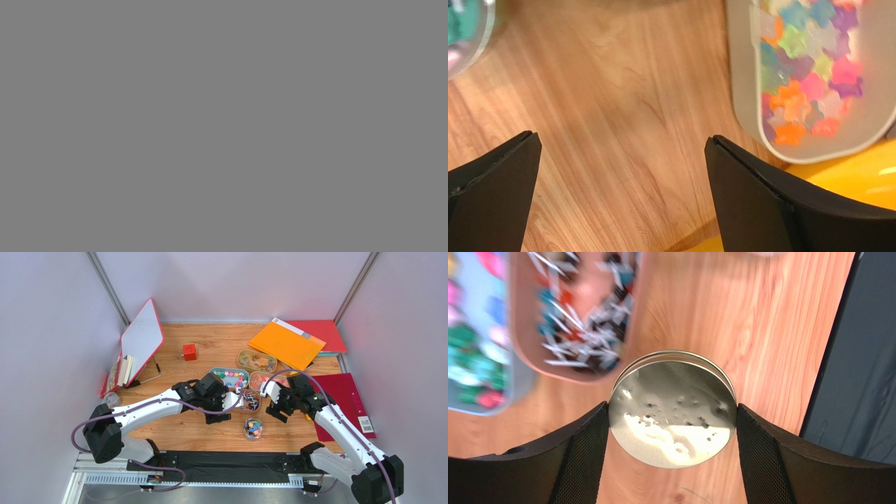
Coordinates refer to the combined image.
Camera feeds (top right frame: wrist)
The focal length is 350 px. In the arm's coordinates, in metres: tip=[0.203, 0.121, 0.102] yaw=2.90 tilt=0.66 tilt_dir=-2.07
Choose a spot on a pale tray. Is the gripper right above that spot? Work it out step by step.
Pale tray: at (885, 71)
Going straight down, the gripper lands at: (596, 95)
Gap right in the image ≈ 0.190 m
Gap up in the image ≈ 0.016 m
Image right, in the arm's axes = (cos(yaw), sin(yaw)) = (cos(2.90), sin(2.90)) = (-0.971, 0.239)
Image up, in the arm's axes = (-sin(yaw), cos(yaw)) = (-0.239, -0.971)
Move = gap right × image right + gap up × image up = 0.190 × (-0.971, 0.239) + 0.016 × (-0.239, -0.971) = (-0.188, 0.030) m
New position = tip + move = (0.203, 0.121) + (-0.188, 0.030) = (0.015, 0.151) m
Length of the move = √((-0.188)² + 0.030²) = 0.190 m
Lined up (within 0.02 m)? 0.190 ≥ 0.02, so no
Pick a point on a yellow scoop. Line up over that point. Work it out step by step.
Yellow scoop: at (881, 168)
Going straight down, the gripper lands at: (596, 95)
Gap right in the image ≈ 0.188 m
Gap up in the image ≈ -0.049 m
Image right, in the arm's axes = (cos(yaw), sin(yaw)) = (cos(2.90), sin(2.90)) = (-0.971, 0.239)
Image up, in the arm's axes = (-sin(yaw), cos(yaw)) = (-0.239, -0.971)
Move = gap right × image right + gap up × image up = 0.188 × (-0.971, 0.239) + (-0.049) × (-0.239, -0.971) = (-0.171, 0.093) m
New position = tip + move = (0.203, 0.121) + (-0.171, 0.093) = (0.032, 0.214) m
Length of the move = √((-0.171)² + 0.093²) = 0.195 m
Lined up before the move (within 0.02 m)? 0.195 ≥ 0.02, so no
